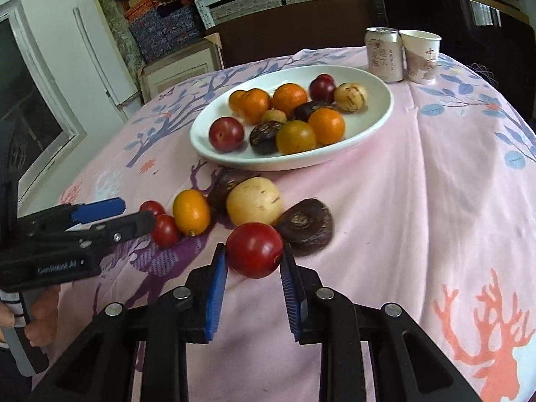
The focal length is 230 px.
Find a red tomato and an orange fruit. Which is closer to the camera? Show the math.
Red tomato: pixel (255, 250), depth ≈ 10.7 cm
Orange fruit: pixel (191, 212), depth ≈ 18.5 cm
Depths: 10.7 < 18.5
Answer: red tomato
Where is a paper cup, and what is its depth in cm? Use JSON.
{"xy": [421, 56], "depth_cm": 23.1}
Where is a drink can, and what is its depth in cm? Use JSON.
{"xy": [384, 54], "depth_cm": 26.4}
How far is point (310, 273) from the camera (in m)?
0.092
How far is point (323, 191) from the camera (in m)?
0.191
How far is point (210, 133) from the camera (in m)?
0.248
